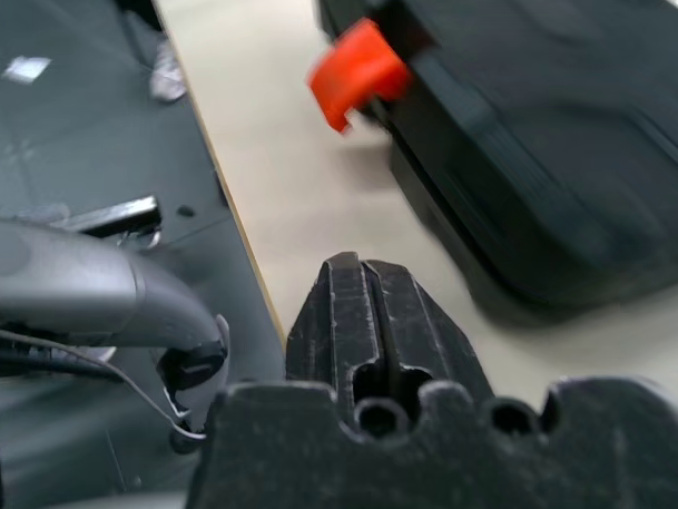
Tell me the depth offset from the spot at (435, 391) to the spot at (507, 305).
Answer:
Behind the spot at (435, 391), at a greater camera distance, sits the spot at (507, 305), by 4.5 inches.
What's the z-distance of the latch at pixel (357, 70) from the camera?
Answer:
Along the camera's viewing axis, the latch at pixel (357, 70) is 6.8 inches out.
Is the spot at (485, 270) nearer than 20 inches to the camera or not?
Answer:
Yes.
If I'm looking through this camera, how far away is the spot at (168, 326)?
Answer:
The z-distance from the camera to the spot at (168, 326) is 19.3 inches.
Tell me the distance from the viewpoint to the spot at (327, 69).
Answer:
The spot at (327, 69) appears at a camera distance of 7.1 inches.
